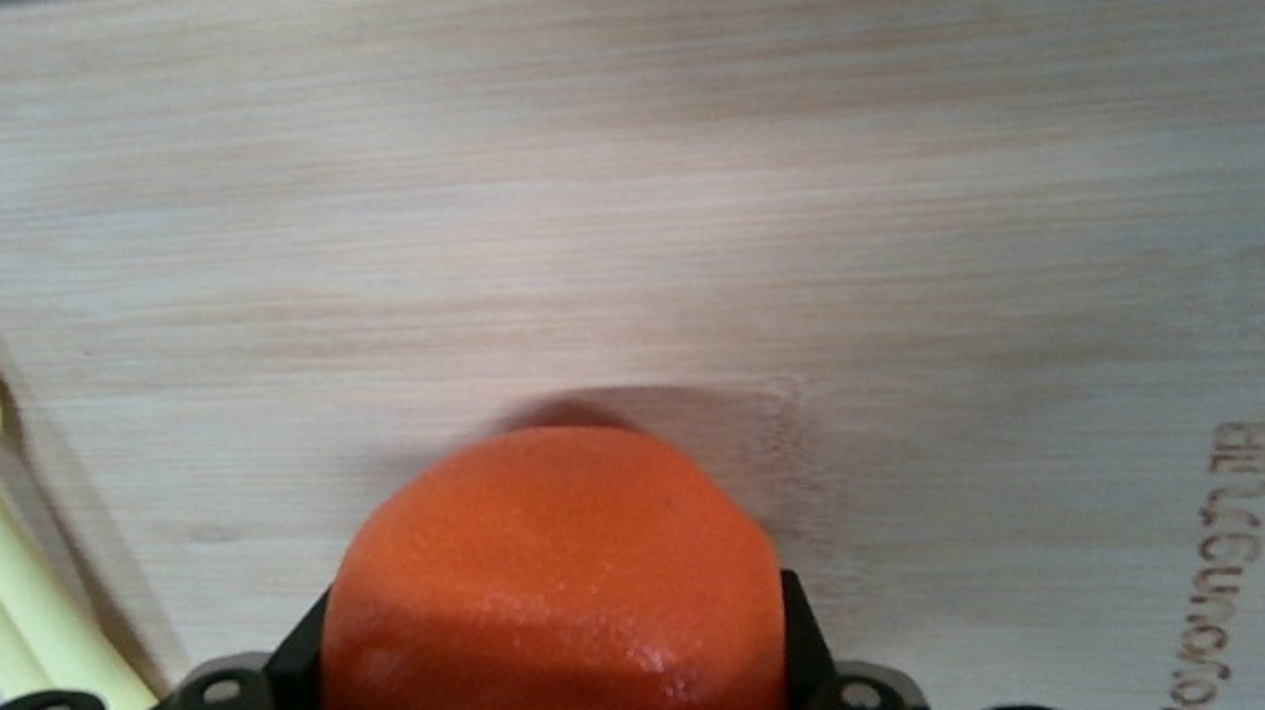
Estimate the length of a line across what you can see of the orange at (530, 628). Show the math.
True size ~ 6.4 cm
Edge pixels: (324, 628), (783, 628)
Apparent size = 783 - 324 = 459 px
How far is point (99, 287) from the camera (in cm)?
15.8
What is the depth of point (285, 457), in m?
0.169
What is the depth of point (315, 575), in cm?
18.1
